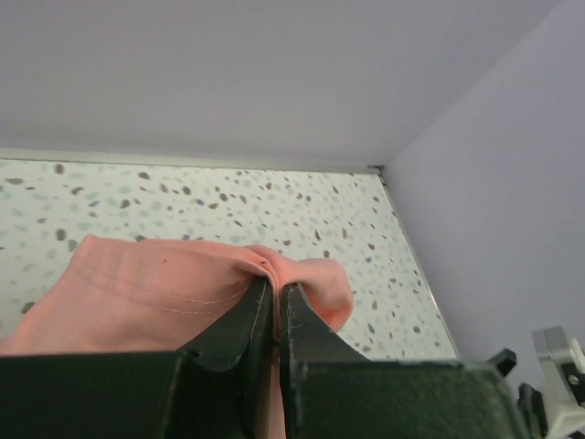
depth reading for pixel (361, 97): 0.702 m
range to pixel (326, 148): 0.835 m
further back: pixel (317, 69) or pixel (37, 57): Pixel (317, 69)
